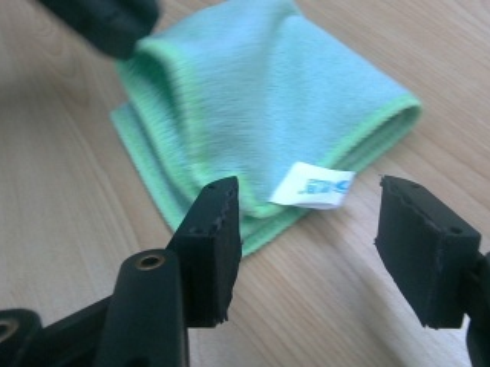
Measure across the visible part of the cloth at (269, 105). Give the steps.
True size ≈ 13.5 cm
Endpoints: (141, 176), (360, 56)
Apparent size = √((360 − 141)² + (176 − 56)²) = 250 px
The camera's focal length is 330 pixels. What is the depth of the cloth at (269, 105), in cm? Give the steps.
Distance from the camera = focal length × true size / apparent size = 330 × 13.5 / 250 = 17.8 cm
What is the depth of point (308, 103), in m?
0.17
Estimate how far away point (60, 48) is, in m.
0.27
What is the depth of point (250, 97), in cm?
15.7
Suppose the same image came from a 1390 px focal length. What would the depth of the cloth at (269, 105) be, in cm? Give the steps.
Distance from the camera = focal length × true size / apparent size = 1390 × 13.5 / 250 = 75.1 cm
